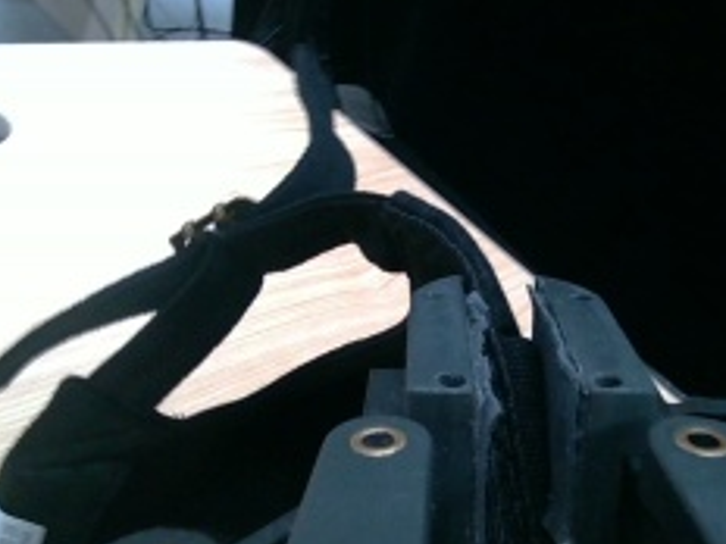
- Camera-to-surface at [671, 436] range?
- Around 6.6 centimetres
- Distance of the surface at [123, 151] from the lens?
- Around 41.5 centimetres
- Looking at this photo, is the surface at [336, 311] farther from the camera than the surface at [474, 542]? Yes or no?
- Yes
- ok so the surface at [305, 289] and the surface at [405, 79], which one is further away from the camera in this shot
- The surface at [405, 79]
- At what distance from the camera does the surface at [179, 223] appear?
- Around 38.0 centimetres
